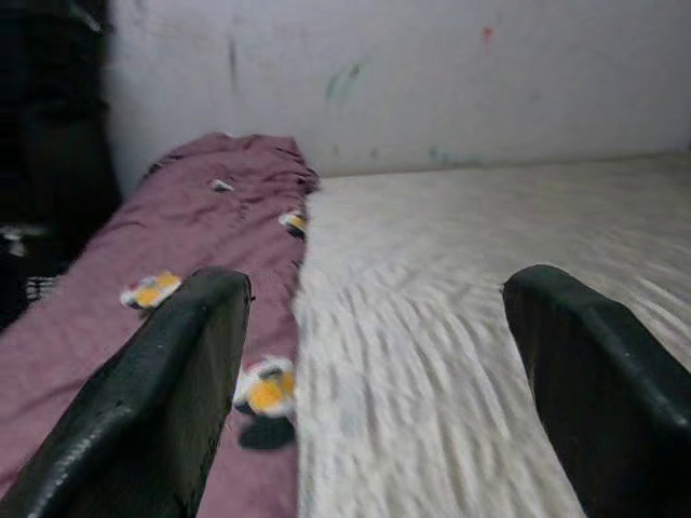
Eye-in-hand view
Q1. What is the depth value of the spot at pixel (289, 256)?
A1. Roughly 79.0 cm.

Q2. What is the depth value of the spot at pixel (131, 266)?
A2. Roughly 78.4 cm.

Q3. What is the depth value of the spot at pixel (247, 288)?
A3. Roughly 10.1 cm.

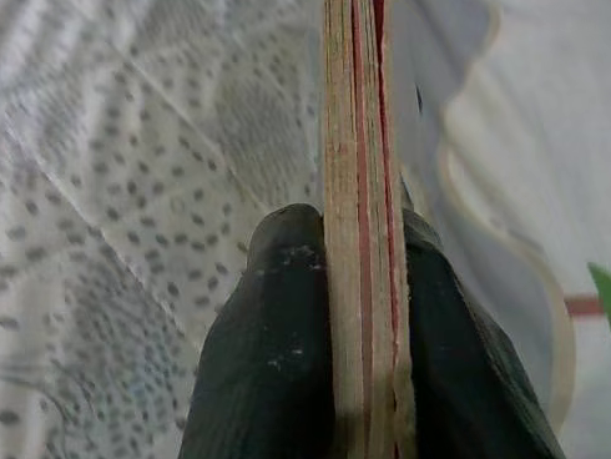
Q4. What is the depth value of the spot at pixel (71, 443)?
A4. Roughly 22.1 cm.

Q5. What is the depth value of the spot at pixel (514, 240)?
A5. Roughly 27.4 cm.

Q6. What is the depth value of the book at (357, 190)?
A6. Roughly 6.5 cm.

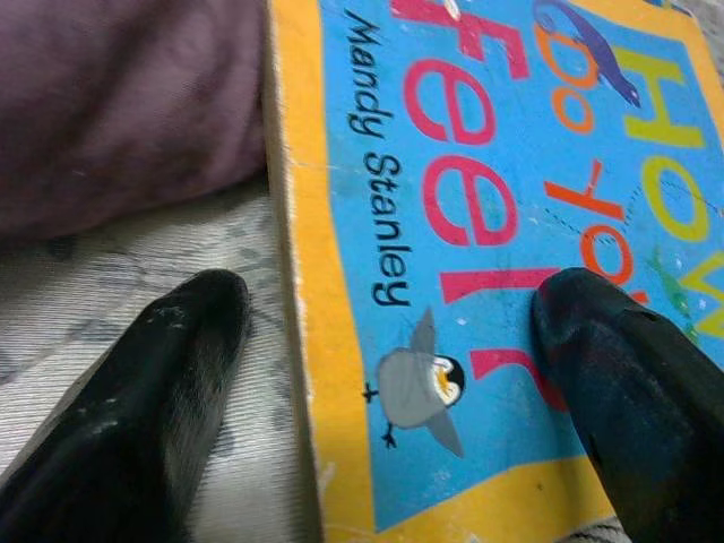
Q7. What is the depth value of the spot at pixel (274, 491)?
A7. Roughly 9.7 cm.

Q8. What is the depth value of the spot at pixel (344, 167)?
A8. Roughly 9.5 cm.

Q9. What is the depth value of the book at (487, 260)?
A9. Roughly 10.5 cm.

